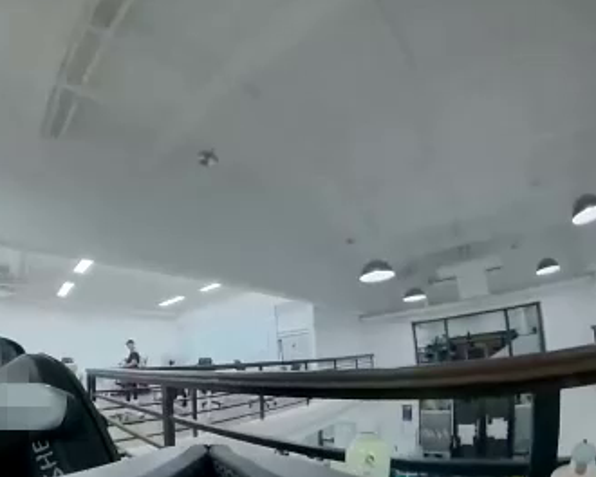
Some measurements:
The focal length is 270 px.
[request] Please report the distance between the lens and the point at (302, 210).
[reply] around 4.39 metres
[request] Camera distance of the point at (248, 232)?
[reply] around 4.15 metres
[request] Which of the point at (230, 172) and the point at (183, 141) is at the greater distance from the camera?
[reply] the point at (230, 172)
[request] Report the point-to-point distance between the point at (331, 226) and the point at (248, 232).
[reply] around 1.46 metres
